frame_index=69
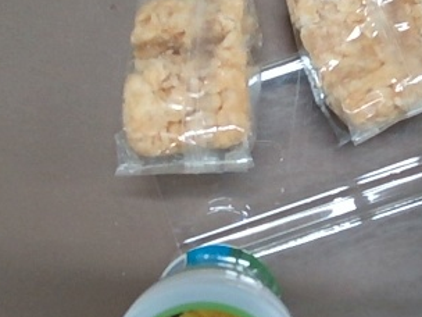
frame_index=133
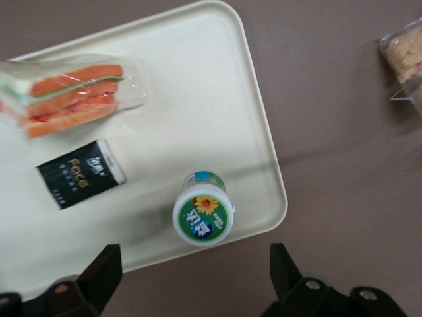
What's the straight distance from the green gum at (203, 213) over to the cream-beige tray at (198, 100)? 133 millimeters
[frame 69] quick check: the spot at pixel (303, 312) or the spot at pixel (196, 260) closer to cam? The spot at pixel (196, 260)
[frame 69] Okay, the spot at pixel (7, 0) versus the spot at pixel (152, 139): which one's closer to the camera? The spot at pixel (152, 139)
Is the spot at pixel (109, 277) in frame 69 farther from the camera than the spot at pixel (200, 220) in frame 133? Yes
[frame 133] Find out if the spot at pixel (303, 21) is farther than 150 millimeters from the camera Yes
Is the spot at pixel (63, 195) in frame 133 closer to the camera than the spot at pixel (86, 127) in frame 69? Yes
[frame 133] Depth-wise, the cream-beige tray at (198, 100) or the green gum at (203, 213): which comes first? The green gum
